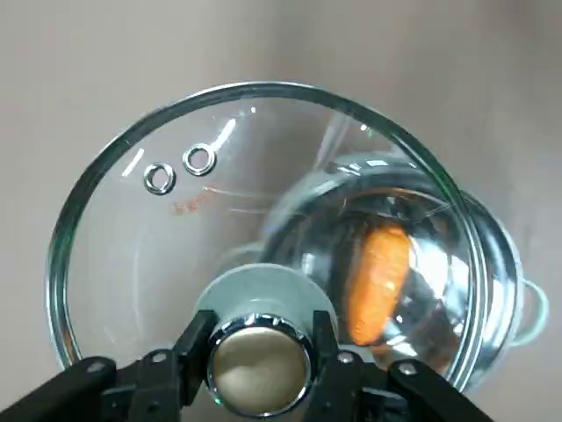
Which direction, right or left in the image, do you nudge the lid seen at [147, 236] to move it nearer the orange corn? right
If the photo were rotated 180 degrees, would the orange corn be to the right or left of the lid? left
